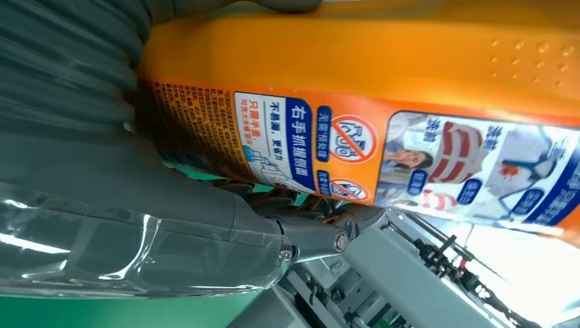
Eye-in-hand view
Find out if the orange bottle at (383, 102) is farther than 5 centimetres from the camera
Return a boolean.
true
